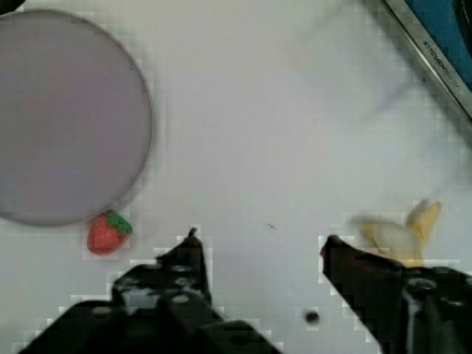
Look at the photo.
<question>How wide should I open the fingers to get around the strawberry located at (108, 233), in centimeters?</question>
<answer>5.3 cm wide.</answer>
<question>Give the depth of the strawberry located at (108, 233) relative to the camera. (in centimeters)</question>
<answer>I'd say 51.7 cm.</answer>
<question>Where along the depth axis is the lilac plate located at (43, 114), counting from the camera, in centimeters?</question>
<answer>The camera is 50.3 cm from the lilac plate located at (43, 114).</answer>
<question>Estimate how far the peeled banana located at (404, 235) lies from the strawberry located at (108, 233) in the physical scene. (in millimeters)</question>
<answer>Somewhere around 338 mm.</answer>
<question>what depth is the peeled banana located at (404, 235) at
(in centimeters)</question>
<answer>Roughly 52.2 cm from the viewpoint.</answer>
